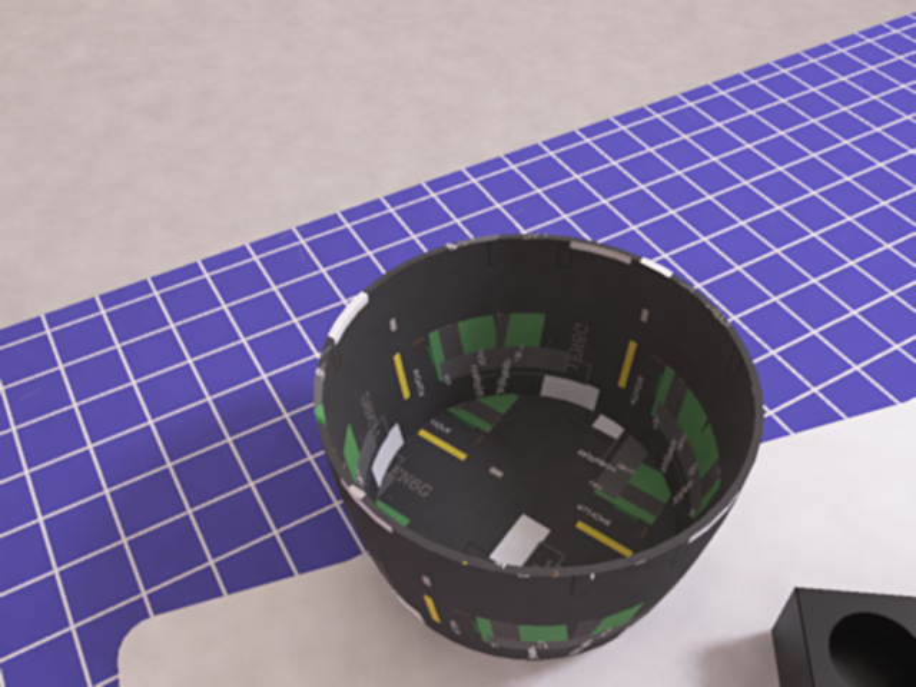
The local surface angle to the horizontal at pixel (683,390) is 81 deg.
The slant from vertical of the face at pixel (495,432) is 90 deg.
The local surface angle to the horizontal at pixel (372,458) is 78 deg.
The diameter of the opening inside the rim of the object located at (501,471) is 13.5 cm.
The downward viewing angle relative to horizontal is 47 deg.
